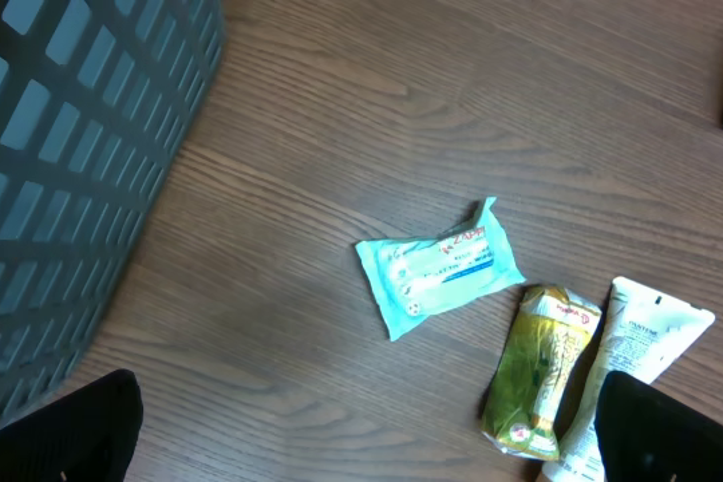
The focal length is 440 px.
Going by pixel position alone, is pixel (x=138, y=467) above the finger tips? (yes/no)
No.
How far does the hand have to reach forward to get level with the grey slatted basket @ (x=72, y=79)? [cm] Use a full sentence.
Projected onto the approach axis, the distance from the fingertips to the grey slatted basket @ (x=72, y=79) comes to 11.8 cm.
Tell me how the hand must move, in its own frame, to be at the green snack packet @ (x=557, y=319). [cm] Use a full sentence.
In gripper coordinates, the offset from the fingertips to the green snack packet @ (x=557, y=319) is 15.5 cm right, 13.4 cm down and 21.2 cm forward.
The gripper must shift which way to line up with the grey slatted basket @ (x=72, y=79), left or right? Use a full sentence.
Aligning the TCP with the grey slatted basket @ (x=72, y=79) requires a shift to the left.
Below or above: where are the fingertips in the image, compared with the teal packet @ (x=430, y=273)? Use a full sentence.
In the image, the fingertips are below the teal packet @ (x=430, y=273).
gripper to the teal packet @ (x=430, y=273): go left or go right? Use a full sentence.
The lateral correction needed for the teal packet @ (x=430, y=273) is to the right.
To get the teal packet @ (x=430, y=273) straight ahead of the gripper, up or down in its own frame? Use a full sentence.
In the tool frame, pointing straight at the teal packet @ (x=430, y=273) requires the gripper to move down.
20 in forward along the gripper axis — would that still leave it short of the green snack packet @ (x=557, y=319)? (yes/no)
no
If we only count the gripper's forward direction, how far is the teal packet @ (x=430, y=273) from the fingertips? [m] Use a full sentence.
For the fingertips to be even with the teal packet @ (x=430, y=273), the arm must advance 0.232 m.
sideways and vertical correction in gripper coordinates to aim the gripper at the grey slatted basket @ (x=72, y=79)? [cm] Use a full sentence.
To line the gripper up with the grey slatted basket @ (x=72, y=79) in its own frame, it should move 11.9 cm left and 5.5 cm up.
